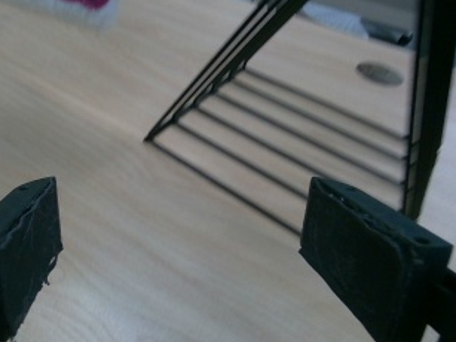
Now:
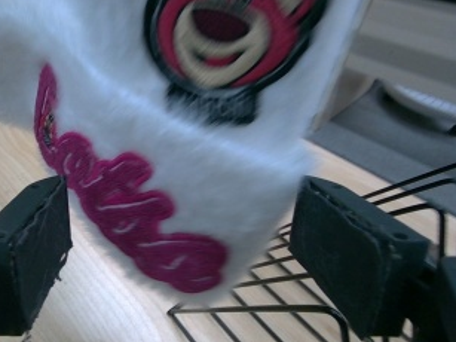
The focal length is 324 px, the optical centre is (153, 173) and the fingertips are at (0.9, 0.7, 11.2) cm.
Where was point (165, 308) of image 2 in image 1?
[140, 136]
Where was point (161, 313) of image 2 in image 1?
[136, 142]
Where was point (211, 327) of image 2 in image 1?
[190, 142]
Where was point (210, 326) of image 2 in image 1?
[188, 140]
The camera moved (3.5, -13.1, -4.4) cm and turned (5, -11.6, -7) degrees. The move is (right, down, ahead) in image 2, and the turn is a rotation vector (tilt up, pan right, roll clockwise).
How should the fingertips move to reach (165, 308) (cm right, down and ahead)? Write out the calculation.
In image 1: (140, 136)
Lens distortion: small
With the camera's turn undone = (140, 136) rotated by (-5, 11.6, 7) degrees = (209, 167)
Shift in y = 167 - 308 = -141 px
Pixels from centre = 167 - 173 = -6 px
Depth = (focal length · move down - pixels from centre · move ahead) / shift = (324 · (-13.1) - (-6) · (-4.4)) / (-141) = (-4244.4 - 26.4) / (-141) = -4270.8 / (-141) = 30.3 cm
Right of the camera = (x - centre x) · depth / focal length = (165 - 153) · 30.3 / 324 = 1.1 cm
Down from the camera = (y - centre y) · depth / focal length = (308 - 173) · 30.3 / 324 = 12.6 cm
Offset = (right, down, depth) - fingertips = (1.1, 12.6, 30.3) - (0.9, 0.7, 11.2) = (0.2, 11.9, 19.1) cm
Between the fingers? no
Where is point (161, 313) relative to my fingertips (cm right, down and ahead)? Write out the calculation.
In image 1: (136, 142)
Lens distortion: small
With the camera's turn undone = (136, 142) rotated by (-5, 11.6, 7) degrees = (204, 172)
Shift in y = 172 - 313 = -141 px
Pixels from centre = 172 - 173 = -1 px
Depth = (focal length · move down - pixels from centre · move ahead) / shift = (324 · (-13.1) - (-1) · (-4.4)) / (-141) = (-4244.4 - 4.4) / (-141) = -4248.8 / (-141) = 30.1 cm
Right of the camera = (x - centre x) · depth / focal length = (161 - 153) · 30.1 / 324 = 0.7 cm
Down from the camera = (y - centre y) · depth / focal length = (313 - 173) · 30.1 / 324 = 13.0 cm
Offset = (right, down, depth) - fingertips = (0.7, 13.0, 30.1) - (0.9, 0.7, 11.2) = (-0.2, 12.3, 18.9) cm
Between the fingers? no
